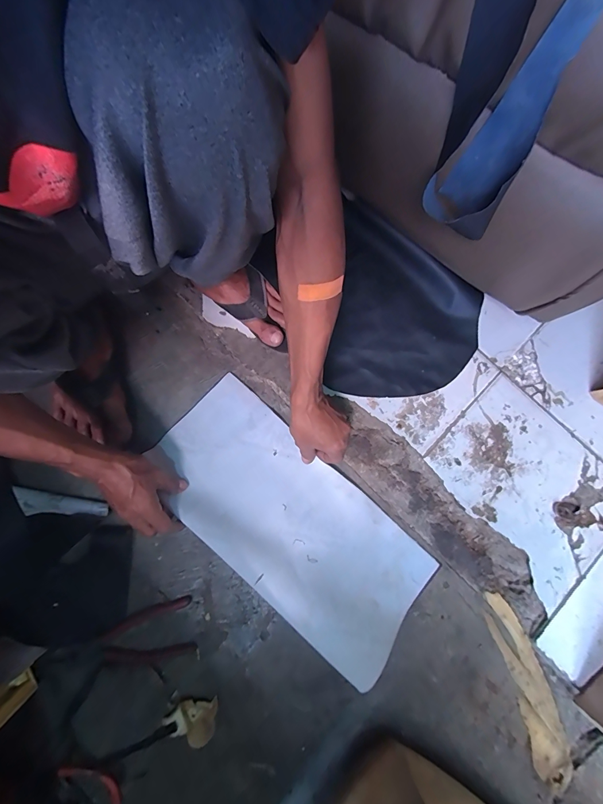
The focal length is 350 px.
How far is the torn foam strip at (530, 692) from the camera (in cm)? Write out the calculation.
Opposite edges: (495, 592), (561, 794)
Actual span ≈ 31.0 cm
Span in pixels = √((561 - 495)² + (794 - 592)²) = 213 px
Depth = focal length · actual span / span in pixels = 350 · 31.0 / 213 = 50.9 cm
